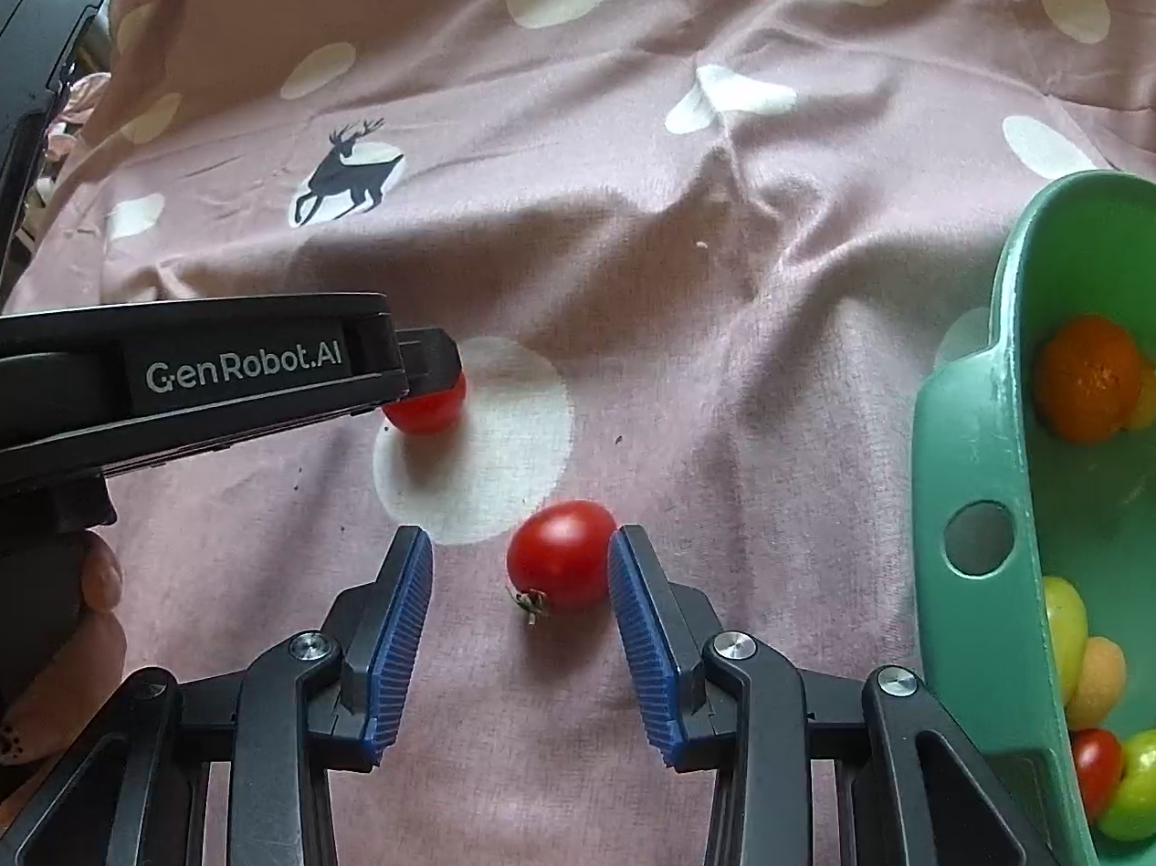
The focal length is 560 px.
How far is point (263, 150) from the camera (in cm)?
32.7
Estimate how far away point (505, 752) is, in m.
0.13
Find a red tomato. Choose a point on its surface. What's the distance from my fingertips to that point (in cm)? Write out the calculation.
Where the fingertips would meet: at (524, 551), depth ≈ 12.9 cm
Red tomato: at (560, 546), depth ≈ 13.4 cm
Ahead = object depth - fingertip depth = 13.4 - 12.9 = 0.5 cm
Right of the fingertips ≈ 0.9 cm
Down from the fingertips ≈ 0.0 cm
Straight-line distance = √(ahead² + right² + down²) = √(0.5² + 0.9² + 0.0²) = 1.0 cm
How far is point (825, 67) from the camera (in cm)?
23.1
